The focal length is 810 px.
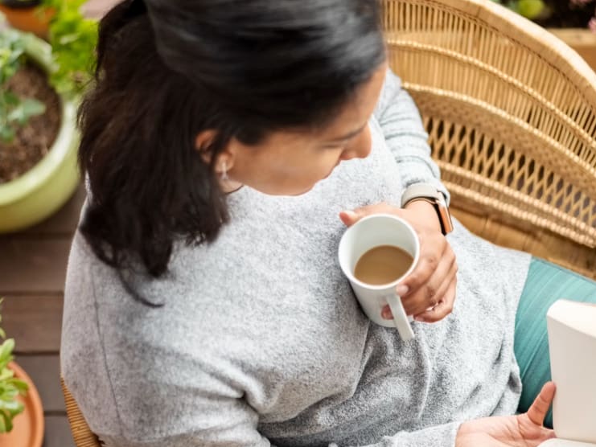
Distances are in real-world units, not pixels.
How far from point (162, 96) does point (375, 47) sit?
0.19 metres

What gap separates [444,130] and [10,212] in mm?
895

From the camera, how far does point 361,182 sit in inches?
40.1

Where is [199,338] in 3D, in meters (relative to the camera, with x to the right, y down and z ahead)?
(-0.10, 0.12, 0.83)

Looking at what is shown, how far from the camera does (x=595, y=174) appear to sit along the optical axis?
1148 millimetres

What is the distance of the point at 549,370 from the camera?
112 centimetres

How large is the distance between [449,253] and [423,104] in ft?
1.19

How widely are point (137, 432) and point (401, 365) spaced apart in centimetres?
35

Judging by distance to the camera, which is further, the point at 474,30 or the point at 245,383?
the point at 474,30

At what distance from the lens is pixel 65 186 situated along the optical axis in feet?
5.67

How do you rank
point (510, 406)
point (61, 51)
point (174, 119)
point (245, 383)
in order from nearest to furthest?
point (174, 119)
point (245, 383)
point (510, 406)
point (61, 51)

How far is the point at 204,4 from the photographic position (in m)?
0.66

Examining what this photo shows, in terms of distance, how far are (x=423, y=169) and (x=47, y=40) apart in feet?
3.54

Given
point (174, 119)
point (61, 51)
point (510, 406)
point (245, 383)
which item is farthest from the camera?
point (61, 51)

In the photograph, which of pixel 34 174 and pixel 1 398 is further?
pixel 34 174

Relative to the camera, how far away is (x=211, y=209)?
0.80 metres

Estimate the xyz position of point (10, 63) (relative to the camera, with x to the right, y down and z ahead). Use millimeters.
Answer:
(-517, -288, 1488)

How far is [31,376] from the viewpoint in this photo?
169 centimetres

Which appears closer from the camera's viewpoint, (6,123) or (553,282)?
(553,282)

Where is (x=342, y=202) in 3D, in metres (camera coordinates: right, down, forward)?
(0.05, -0.03, 1.00)

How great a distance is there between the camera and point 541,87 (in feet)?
3.88

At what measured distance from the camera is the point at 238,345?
850 mm

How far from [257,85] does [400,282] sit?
325 mm
